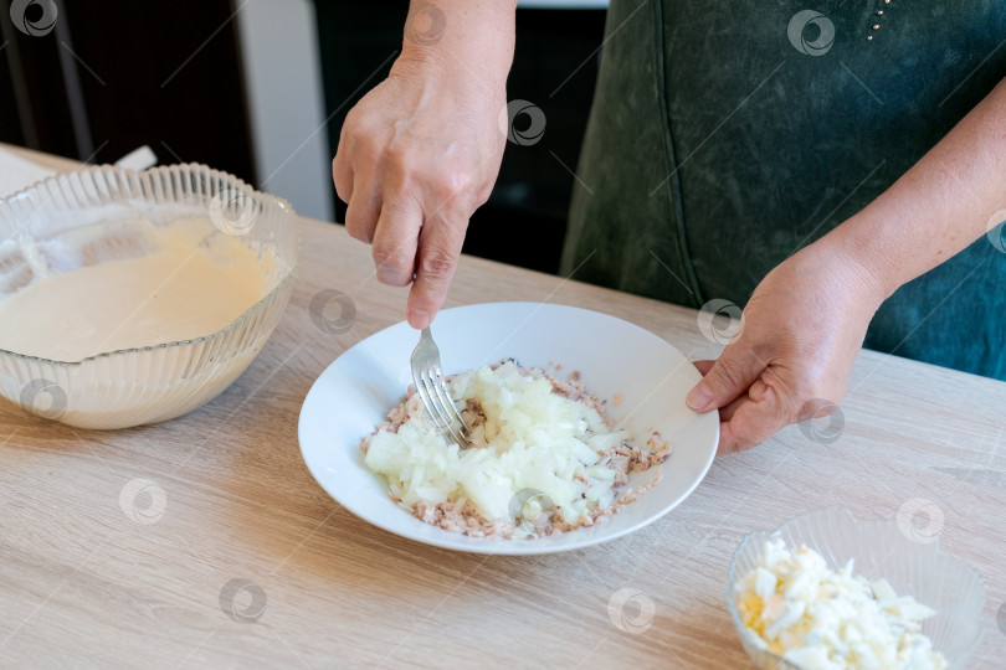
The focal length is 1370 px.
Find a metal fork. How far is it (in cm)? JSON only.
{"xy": [437, 391], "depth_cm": 76.1}
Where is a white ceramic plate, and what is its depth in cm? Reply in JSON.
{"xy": [534, 348], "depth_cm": 81.1}
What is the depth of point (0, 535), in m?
0.708
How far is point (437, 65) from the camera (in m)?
0.753
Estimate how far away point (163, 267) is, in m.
0.861
